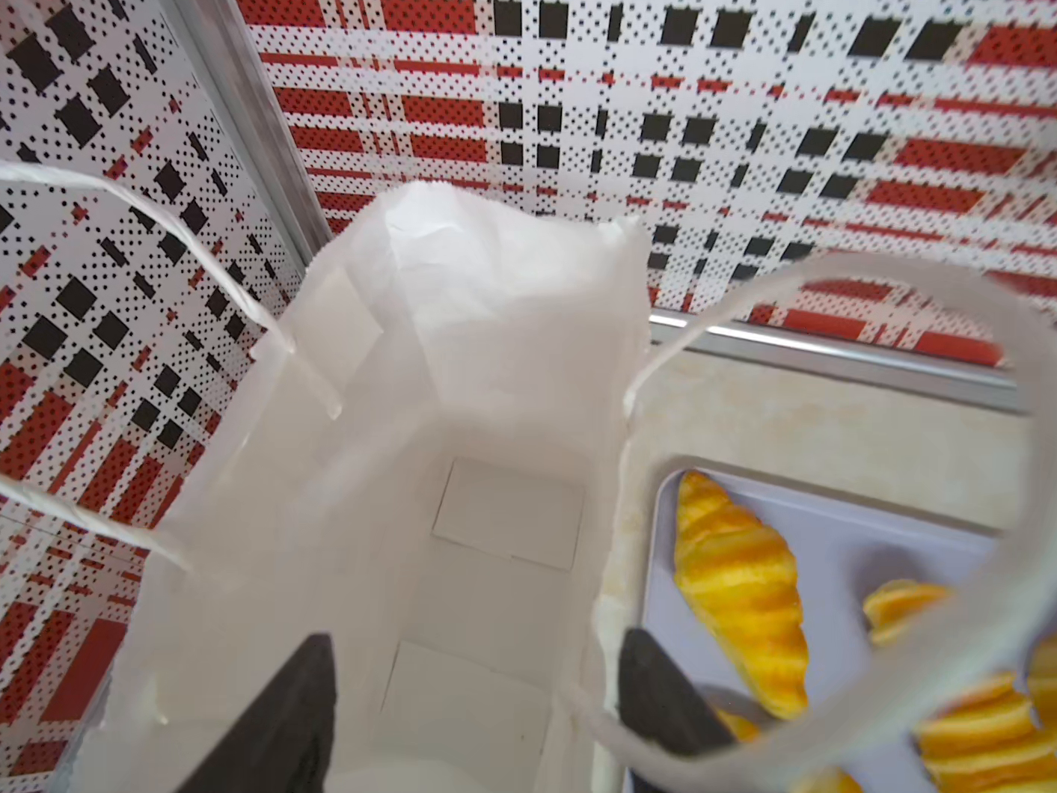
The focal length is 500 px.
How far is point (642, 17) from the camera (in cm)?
31.6
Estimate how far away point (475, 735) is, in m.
0.332
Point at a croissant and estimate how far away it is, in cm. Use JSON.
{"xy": [732, 556], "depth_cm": 33.2}
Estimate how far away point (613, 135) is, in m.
0.389
